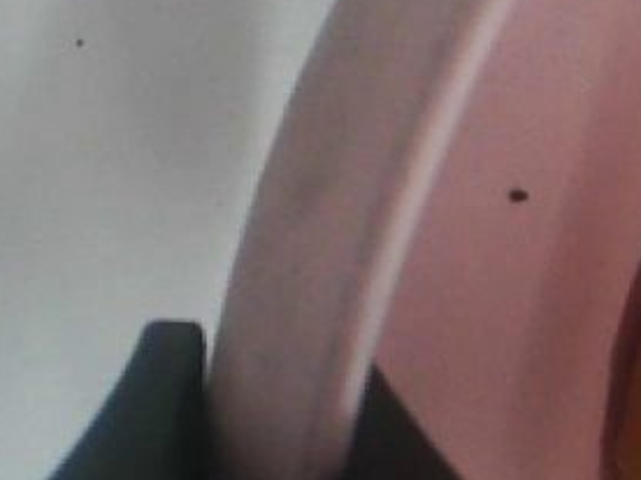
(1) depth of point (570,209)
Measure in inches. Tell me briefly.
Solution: Measured from the camera, point (570,209) is 5.5 in away.
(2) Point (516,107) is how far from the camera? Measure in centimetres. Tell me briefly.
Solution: The estimated depth of point (516,107) from the camera is 12.7 cm.
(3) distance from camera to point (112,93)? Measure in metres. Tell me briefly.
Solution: Point (112,93) is at a depth of 0.196 m.
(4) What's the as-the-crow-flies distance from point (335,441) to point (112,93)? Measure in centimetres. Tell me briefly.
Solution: Point (112,93) lies at a distance from point (335,441) of about 11.6 cm.
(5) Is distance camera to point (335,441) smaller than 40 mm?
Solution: No.
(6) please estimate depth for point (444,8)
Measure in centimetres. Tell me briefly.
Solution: Looking through the camera, point (444,8) is about 8.8 cm away.
